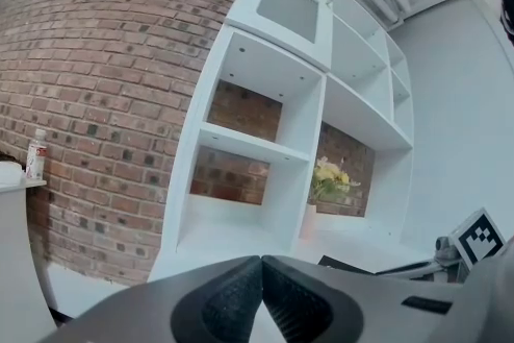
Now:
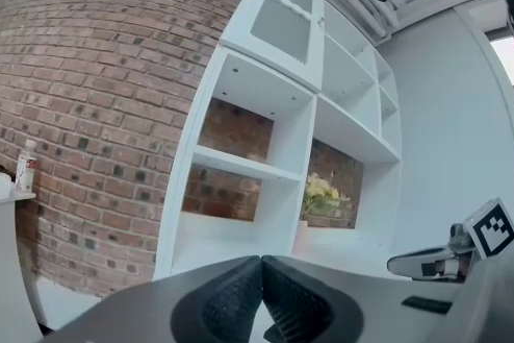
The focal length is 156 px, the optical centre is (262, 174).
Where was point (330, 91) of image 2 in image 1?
[340, 73]
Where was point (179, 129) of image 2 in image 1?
[185, 113]
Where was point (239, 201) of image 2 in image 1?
[248, 185]
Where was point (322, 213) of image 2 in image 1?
[331, 199]
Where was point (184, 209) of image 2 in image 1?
[192, 191]
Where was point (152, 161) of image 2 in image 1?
[160, 144]
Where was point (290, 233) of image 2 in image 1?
[298, 216]
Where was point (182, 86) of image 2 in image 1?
[189, 70]
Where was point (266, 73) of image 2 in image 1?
[273, 52]
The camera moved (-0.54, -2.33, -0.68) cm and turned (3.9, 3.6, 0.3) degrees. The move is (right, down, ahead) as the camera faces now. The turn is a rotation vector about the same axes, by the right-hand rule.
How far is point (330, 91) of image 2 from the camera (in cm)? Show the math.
Same point in image 1: (340, 73)
Lens distortion: too large to triangulate
Estimated depth ≈ 77.1 cm
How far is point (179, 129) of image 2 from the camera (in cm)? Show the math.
Same point in image 1: (185, 113)
Lens distortion: too large to triangulate
Estimated depth ≈ 53.2 cm
